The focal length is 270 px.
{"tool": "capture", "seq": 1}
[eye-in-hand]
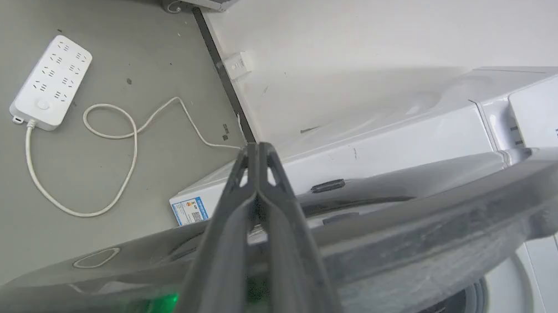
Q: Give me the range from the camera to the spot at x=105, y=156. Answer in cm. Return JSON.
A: {"result_cm": 65.0}
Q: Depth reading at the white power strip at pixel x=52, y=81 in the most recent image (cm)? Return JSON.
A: {"result_cm": 56.0}
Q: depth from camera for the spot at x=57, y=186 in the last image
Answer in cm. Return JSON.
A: {"result_cm": 54.2}
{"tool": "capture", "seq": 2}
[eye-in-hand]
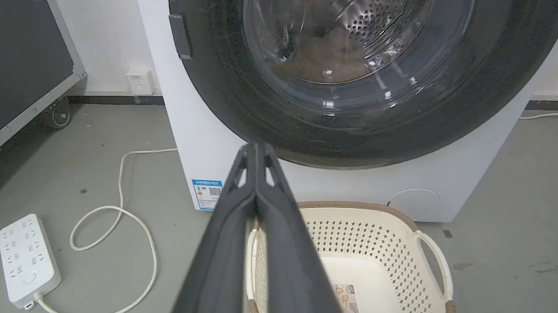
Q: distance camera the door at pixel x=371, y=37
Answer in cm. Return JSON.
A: {"result_cm": 41.4}
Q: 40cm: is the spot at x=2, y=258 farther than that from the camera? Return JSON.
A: {"result": true}
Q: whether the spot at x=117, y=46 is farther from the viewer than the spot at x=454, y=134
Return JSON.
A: {"result": true}
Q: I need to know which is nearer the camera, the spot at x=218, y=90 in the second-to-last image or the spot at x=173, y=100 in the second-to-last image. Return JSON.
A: {"result": "spot at x=173, y=100 in the second-to-last image"}
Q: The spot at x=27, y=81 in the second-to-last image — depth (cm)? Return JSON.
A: {"result_cm": 51.8}
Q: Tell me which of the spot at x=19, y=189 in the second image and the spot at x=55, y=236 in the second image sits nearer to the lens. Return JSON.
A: {"result": "spot at x=55, y=236 in the second image"}
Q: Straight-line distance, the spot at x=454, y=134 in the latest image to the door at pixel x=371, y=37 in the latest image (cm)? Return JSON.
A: {"result_cm": 19.7}
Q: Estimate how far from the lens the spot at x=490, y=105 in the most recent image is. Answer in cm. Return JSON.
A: {"result_cm": 38.7}
